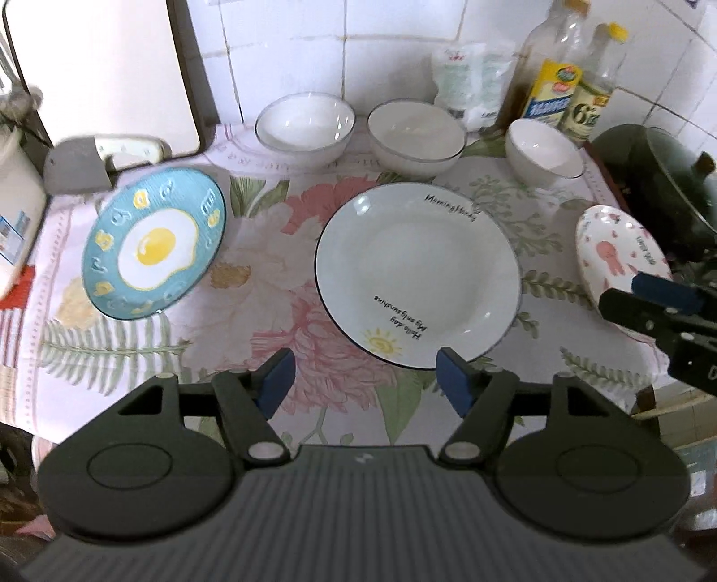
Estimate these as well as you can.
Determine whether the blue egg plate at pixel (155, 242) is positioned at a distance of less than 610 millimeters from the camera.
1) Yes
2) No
1
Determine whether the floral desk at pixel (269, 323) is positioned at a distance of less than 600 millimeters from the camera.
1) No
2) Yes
2
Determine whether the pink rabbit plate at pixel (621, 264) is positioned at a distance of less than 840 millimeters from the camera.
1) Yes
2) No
1
